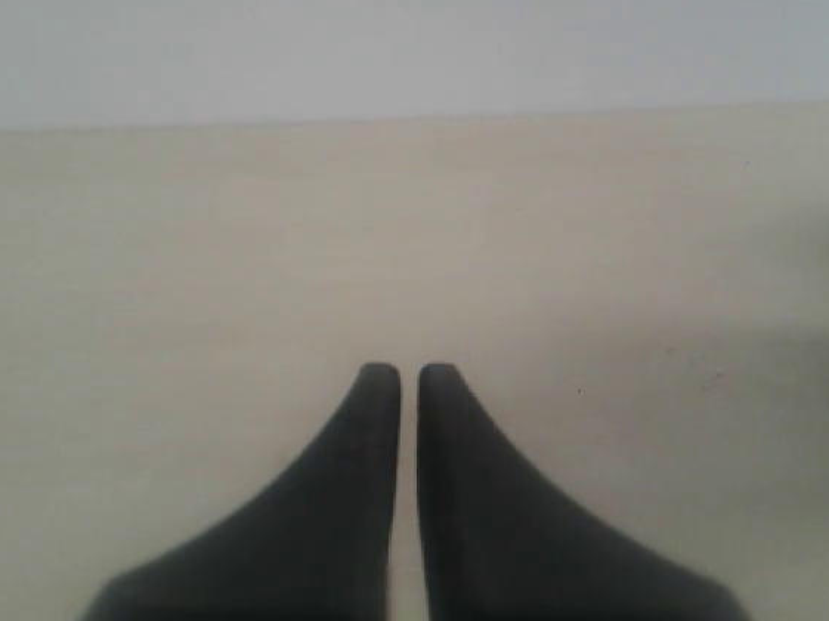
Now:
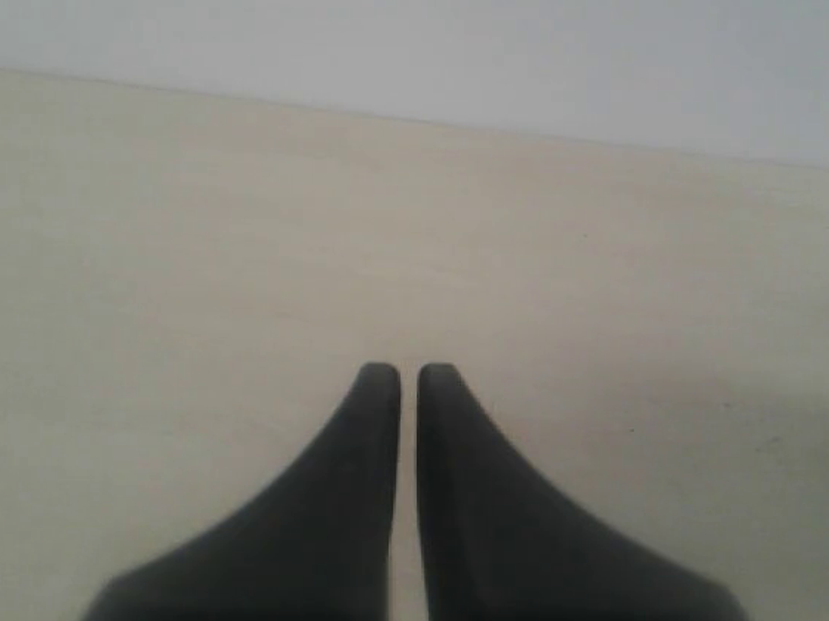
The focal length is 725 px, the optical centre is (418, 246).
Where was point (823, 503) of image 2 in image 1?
[772, 431]
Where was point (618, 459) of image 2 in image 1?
[571, 423]
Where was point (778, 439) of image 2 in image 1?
[722, 377]
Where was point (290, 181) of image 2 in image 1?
[218, 204]
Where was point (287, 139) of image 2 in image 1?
[210, 163]
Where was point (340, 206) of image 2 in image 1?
[271, 221]
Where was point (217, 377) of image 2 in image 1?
[163, 415]
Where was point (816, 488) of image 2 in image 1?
[764, 418]
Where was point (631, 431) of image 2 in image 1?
[581, 394]
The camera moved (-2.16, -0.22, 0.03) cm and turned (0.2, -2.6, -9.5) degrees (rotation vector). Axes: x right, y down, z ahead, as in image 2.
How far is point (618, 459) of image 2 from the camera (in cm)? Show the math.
Same point in image 1: (571, 423)
Lens distortion: small
Without the rotation = (571, 423) rotated by (-0.2, 2.6, 9.5) degrees = (574, 453)
Parallax in x = 574 − 618 = -44 px
Pixels from centre = 574 − 418 = 156 px
Depth = (focal length × move right − pixels from centre × move ahead) ÷ parallax = (725 × (-2.16) − 156 × 0.03) ÷ (-44) = (-1566 − 4.68) ÷ (-44) = -1570.68 ÷ (-44) = 35.7 cm
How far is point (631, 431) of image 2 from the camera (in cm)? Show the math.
Same point in image 1: (581, 394)
Lens distortion: small
Without the rotation = (581, 394) rotated by (-0.2, 2.6, 9.5) degrees = (589, 426)
Parallax in x = 589 − 631 = -42 px
Pixels from centre = 589 − 418 = 171 px
Depth = (focal length × move right − pixels from centre × move ahead) ÷ parallax = (725 × (-2.16) − 171 × 0.03) ÷ (-42) = (-1566 − 5.13) ÷ (-42) = -1571.13 ÷ (-42) = 37.4 cm
